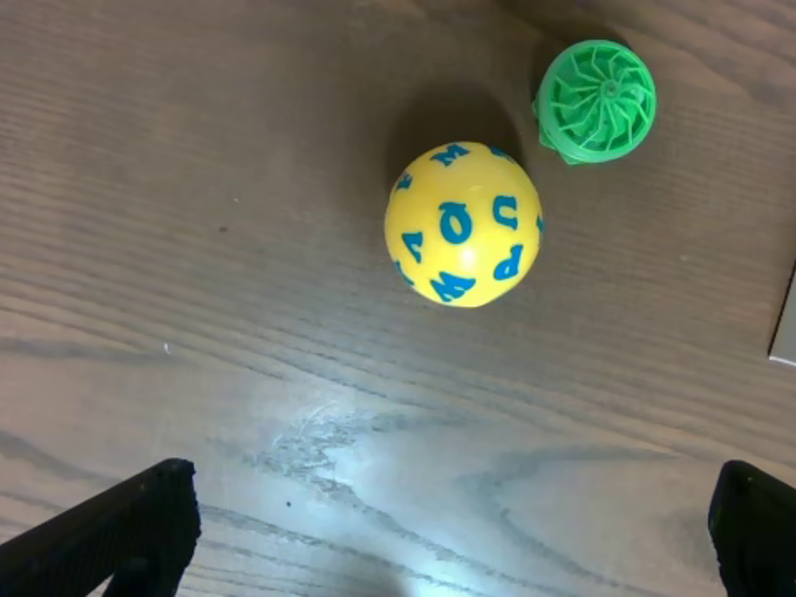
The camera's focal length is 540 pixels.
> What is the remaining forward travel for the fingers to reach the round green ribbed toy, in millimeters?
170mm
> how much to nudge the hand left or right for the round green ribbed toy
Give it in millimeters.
right 63mm
